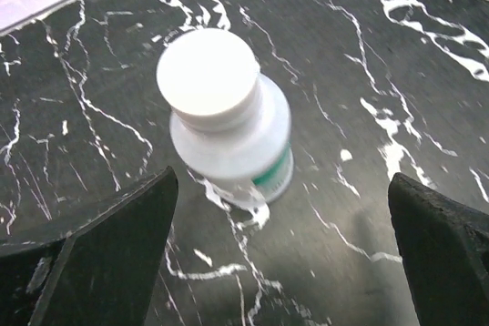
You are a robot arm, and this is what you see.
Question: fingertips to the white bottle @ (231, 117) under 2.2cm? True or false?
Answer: False

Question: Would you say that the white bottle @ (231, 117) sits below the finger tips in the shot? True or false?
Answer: False

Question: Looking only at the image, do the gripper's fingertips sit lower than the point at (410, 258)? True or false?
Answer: False

